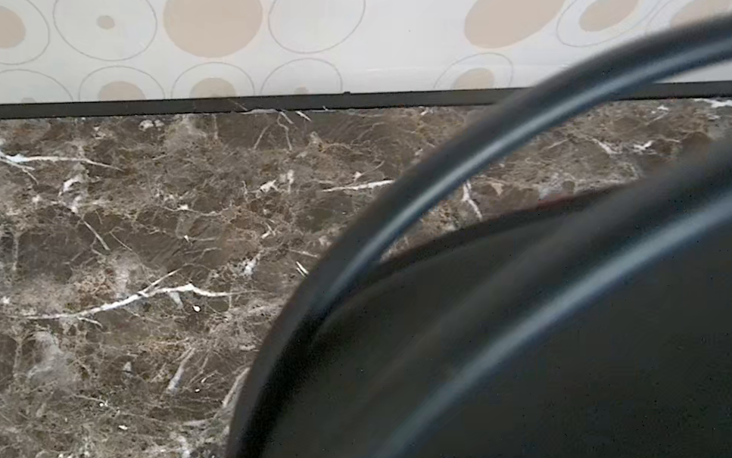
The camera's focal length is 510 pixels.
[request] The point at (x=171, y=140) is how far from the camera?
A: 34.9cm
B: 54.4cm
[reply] B
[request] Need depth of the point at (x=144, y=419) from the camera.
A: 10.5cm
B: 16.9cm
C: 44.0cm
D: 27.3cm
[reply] C
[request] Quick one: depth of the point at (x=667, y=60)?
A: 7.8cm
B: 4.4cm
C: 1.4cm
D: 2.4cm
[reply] A
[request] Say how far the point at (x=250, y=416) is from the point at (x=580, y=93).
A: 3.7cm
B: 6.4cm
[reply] B
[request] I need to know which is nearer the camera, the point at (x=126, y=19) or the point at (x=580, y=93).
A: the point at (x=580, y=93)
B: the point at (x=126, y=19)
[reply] A
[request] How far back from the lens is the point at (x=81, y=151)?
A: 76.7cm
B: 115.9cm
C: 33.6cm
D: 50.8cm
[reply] D
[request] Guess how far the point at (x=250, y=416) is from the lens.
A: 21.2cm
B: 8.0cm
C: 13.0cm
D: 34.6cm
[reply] B
